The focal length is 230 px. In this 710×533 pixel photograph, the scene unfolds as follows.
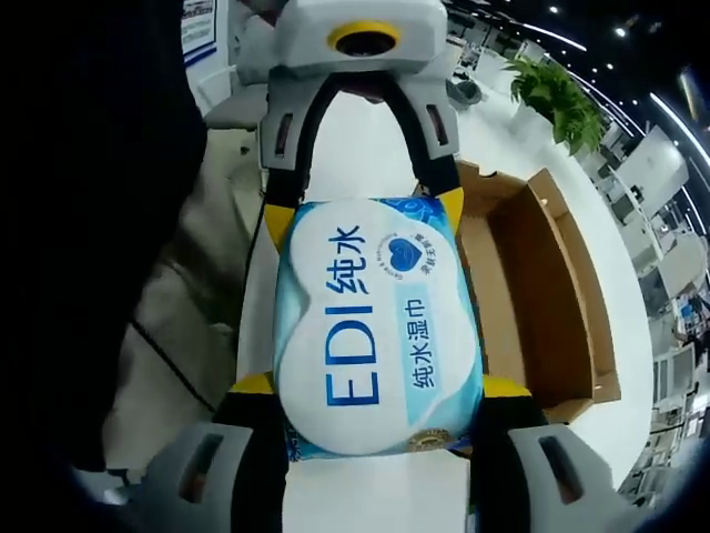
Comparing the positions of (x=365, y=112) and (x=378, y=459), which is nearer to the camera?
(x=378, y=459)

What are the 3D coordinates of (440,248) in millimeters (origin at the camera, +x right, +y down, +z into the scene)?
(31, -10, 103)

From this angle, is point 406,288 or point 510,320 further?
point 510,320

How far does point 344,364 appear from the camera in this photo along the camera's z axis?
0.244 feet

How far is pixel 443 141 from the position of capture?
0.120m

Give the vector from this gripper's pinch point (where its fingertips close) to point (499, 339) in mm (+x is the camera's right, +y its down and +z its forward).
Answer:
(138, 26, 112)

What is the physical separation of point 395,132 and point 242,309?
15.36 inches

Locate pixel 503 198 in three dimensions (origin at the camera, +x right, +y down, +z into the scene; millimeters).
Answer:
(181, -101, 279)

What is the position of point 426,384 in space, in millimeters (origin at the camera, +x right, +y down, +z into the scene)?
(18, 39, 72)

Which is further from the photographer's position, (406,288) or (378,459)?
(378,459)

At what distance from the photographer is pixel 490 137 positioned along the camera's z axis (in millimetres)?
492

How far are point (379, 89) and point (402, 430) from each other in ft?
0.561

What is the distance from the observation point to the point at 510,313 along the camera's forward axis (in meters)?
0.258

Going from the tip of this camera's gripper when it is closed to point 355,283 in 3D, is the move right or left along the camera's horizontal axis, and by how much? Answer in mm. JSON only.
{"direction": "left", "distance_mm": 18}

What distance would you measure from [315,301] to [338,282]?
1.2cm

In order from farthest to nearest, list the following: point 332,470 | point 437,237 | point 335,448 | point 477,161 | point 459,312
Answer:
1. point 477,161
2. point 332,470
3. point 437,237
4. point 459,312
5. point 335,448

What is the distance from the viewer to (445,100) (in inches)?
4.11

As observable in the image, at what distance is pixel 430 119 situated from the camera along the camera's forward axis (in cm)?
11.1

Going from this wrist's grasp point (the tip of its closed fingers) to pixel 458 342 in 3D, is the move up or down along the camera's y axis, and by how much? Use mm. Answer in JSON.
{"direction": "up", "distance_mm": 29}

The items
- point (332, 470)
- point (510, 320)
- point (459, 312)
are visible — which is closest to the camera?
point (459, 312)

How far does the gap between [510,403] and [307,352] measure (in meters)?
0.080

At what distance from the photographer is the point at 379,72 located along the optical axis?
94mm

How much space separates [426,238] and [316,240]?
5.0 centimetres

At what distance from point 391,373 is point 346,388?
1.6cm

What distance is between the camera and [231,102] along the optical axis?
2.564 feet

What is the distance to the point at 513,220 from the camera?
11.34 inches

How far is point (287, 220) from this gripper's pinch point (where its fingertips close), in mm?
106
